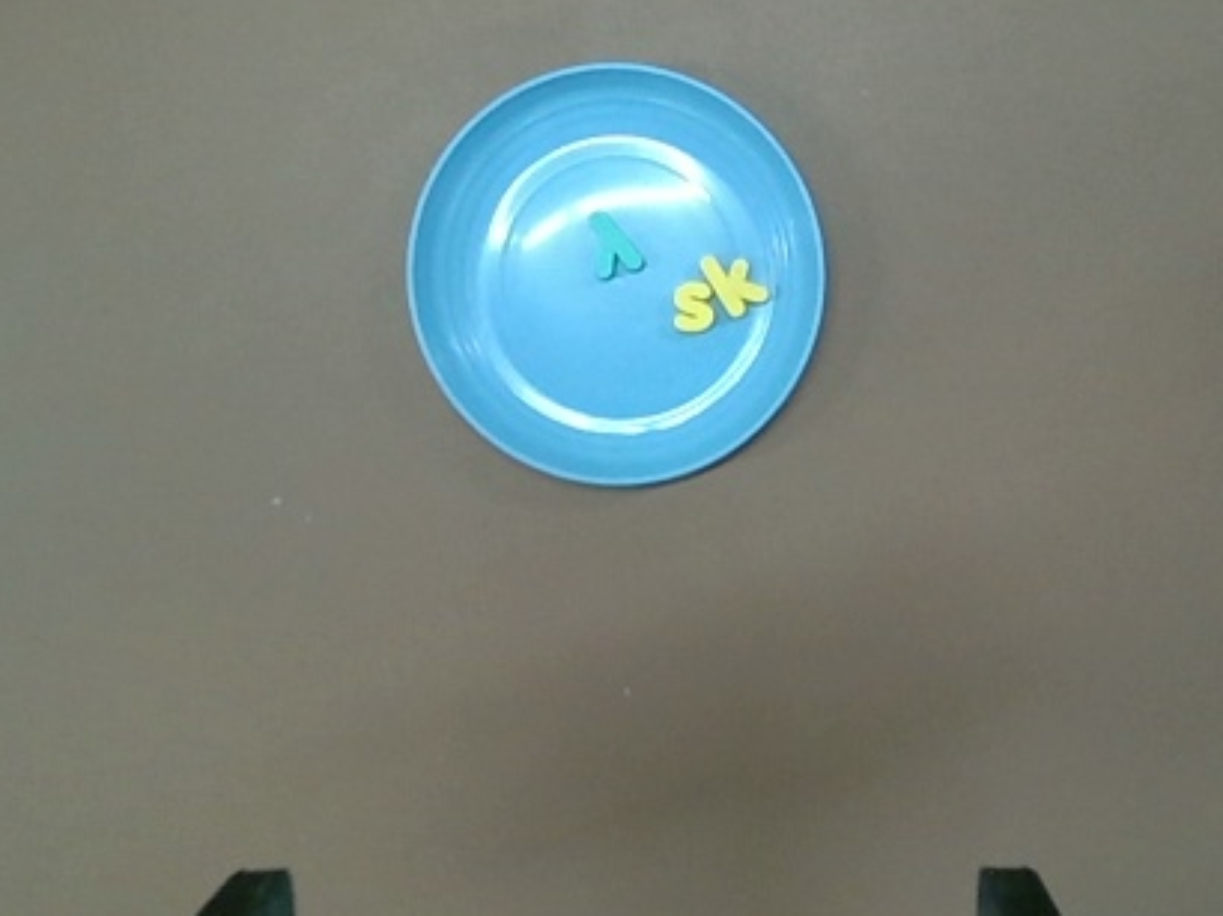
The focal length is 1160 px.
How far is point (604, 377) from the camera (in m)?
0.566
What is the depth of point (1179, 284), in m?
0.571
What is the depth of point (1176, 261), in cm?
57.0
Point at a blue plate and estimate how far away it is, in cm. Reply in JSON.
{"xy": [615, 264], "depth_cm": 56.0}
